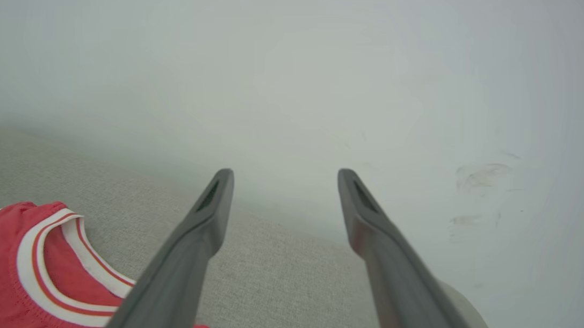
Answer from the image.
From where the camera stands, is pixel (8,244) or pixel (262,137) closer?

Pixel (8,244), it seems.

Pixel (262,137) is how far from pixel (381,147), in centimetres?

Best guess: 22.0cm.

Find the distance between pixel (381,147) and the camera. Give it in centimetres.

Depth: 47.4cm.

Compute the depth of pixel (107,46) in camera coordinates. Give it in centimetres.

48.6cm from the camera.

